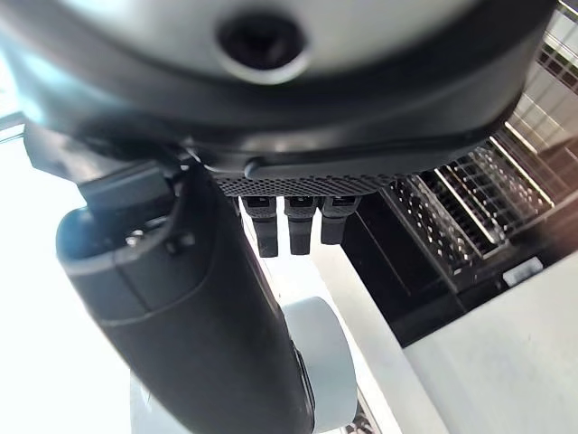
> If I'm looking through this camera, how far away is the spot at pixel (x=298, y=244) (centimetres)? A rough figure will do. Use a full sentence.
The spot at pixel (x=298, y=244) has a depth from the camera of 17 cm.
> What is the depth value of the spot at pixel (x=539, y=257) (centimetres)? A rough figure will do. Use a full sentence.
The z-distance from the camera to the spot at pixel (x=539, y=257) is 35 cm.
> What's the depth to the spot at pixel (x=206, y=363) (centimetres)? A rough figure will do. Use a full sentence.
The spot at pixel (x=206, y=363) lies at roughly 6 cm from the camera.
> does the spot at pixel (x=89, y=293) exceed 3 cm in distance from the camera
Yep
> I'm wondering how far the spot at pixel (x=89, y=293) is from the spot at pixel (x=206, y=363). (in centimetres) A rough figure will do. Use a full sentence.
The spot at pixel (x=206, y=363) and the spot at pixel (x=89, y=293) are 3 cm apart.
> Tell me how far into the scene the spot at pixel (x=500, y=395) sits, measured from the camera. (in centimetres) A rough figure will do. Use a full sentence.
Relative to the camera, the spot at pixel (x=500, y=395) sits at a depth of 29 cm.
